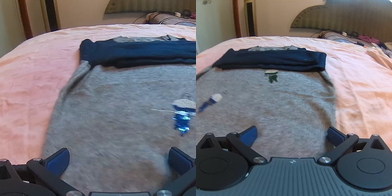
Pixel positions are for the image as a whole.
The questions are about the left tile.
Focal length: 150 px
which of the soft grey knitted sweater at (121, 120) and the surface at (103, 30) does the camera see from farther away
Reply in plain English.
Answer: It would be the surface at (103, 30).
Can you tell how far the surface at (54, 165) is from the camera, in m? Reply in plain English.
Answer: Close to 0.10 m.
Please identify which of the surface at (110, 20) and the surface at (139, 113) is nearest the camera. Reply in plain English.
Answer: The surface at (139, 113), by the look of it.
What's the spatial distance between the surface at (54, 165) and the soft grey knitted sweater at (121, 120), in m? Reply in plain English.
Answer: roughly 0.10 m
How far is the surface at (95, 155) from where the picture was taken, in m? Reply in plain English.
Answer: Depth: 0.14 m.
Depth reading at the wrinkly peach-pink sheet at (9, 99), in m? Reply in plain English.
Answer: 0.26 m or so.
Which of the surface at (109, 18) or the surface at (114, 71) is the shorter distance from the camera? Reply in plain English.
Answer: The surface at (114, 71) is nearer.
